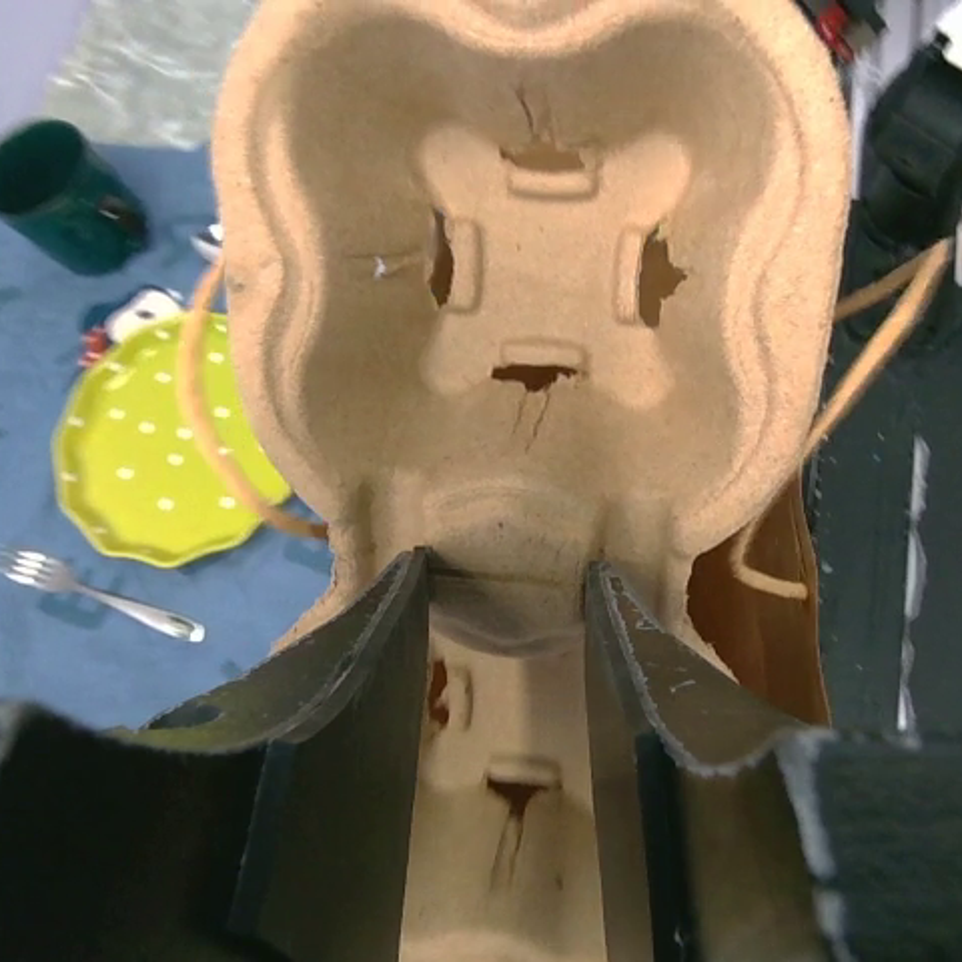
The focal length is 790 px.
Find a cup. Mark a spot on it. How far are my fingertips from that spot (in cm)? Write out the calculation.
Where the fingertips would meet: at (513, 579), depth ≈ 14.9 cm
Cup: at (47, 181), depth ≈ 61.9 cm
Forward = object depth - fingertip depth = 61.9 - 14.9 = 47.0 cm
Right of the fingertips ≈ -39.1 cm
Down from the fingertips ≈ -26.1 cm
Distance = sqrt(forward^2 + right^2 + down^2) = sqrt(47.0^2 + (-39.1)^2 + (-26.1)^2) = 66.5 cm
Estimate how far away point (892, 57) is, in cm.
57.4
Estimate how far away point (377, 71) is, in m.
0.125
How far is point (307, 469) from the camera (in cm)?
14.2
